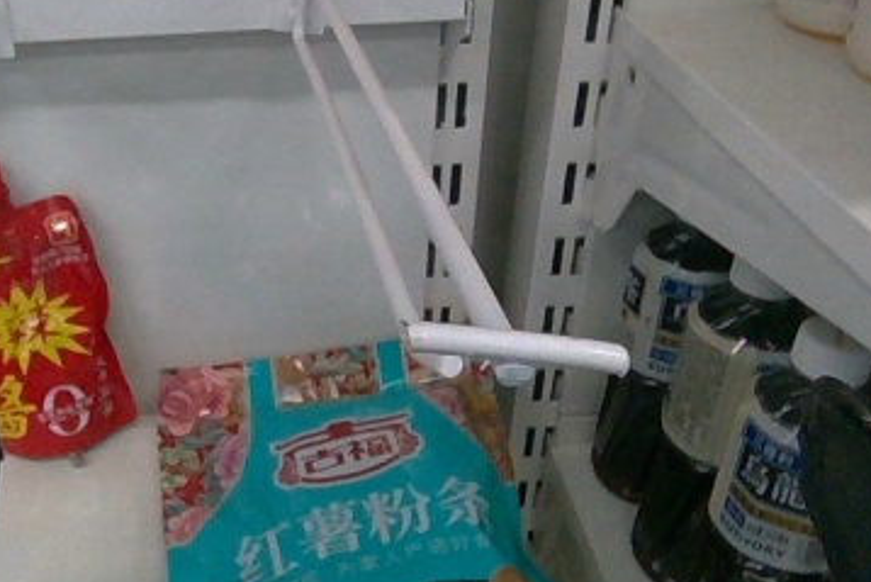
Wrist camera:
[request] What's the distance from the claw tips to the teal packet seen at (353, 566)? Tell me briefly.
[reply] Around 36.4 centimeters, I'd say.
